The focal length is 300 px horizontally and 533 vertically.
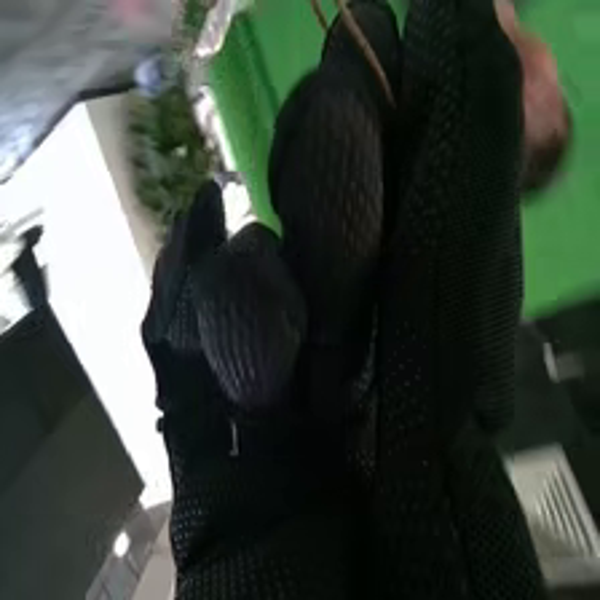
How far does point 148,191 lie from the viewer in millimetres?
3020

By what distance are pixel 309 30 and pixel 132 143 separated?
7.818 feet

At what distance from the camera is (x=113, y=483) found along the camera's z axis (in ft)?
2.354

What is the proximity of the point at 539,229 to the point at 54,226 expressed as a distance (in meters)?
3.791

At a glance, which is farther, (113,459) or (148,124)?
(148,124)

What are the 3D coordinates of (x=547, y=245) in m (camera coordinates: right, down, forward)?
(1.039, -0.127, 1.271)

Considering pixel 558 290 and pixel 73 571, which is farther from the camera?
pixel 558 290

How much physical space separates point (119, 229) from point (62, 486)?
8.605 feet

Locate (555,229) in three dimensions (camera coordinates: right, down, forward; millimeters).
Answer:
(1053, -162, 1248)

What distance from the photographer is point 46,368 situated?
64.8 cm

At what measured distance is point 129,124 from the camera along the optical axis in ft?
9.585

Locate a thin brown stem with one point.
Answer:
(360, 38)

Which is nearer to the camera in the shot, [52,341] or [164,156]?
[52,341]

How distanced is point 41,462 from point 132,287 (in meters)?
2.639

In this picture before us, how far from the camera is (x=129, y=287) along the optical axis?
2990 millimetres

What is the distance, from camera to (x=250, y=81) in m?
1.356

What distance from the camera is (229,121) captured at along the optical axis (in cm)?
135.0

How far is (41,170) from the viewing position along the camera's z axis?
9.192 feet
